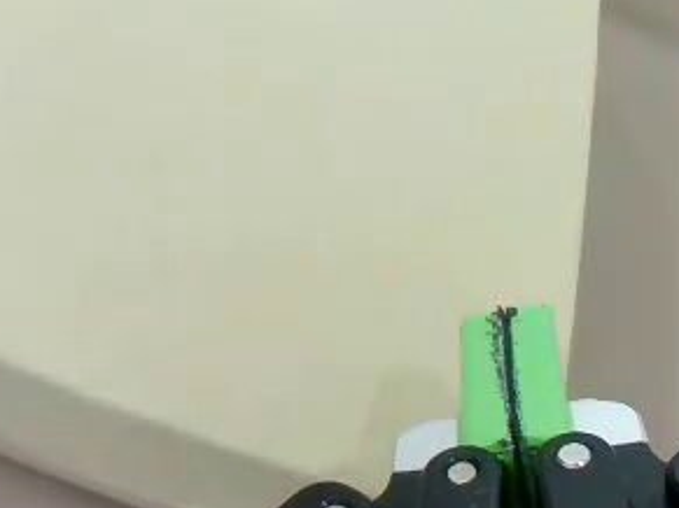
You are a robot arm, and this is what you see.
Report the depth value at the spot at pixel column 8, row 85. Roughly is fine. -> Roughly 194 mm.
Would the spot at pixel column 183, row 264 be more than 400 mm from the camera in this shot? (Y/N) -> N.
Depth reading at the box @ column 211, row 47? Roughly is fine. -> Roughly 218 mm.
Which one is more distant from the lens: the spot at pixel column 68, row 460 or the spot at pixel column 253, row 250? -> The spot at pixel column 68, row 460.
Tell me the distance from the viewpoint to the spot at pixel column 159, row 276. Roughly is fine. -> Roughly 187 mm.
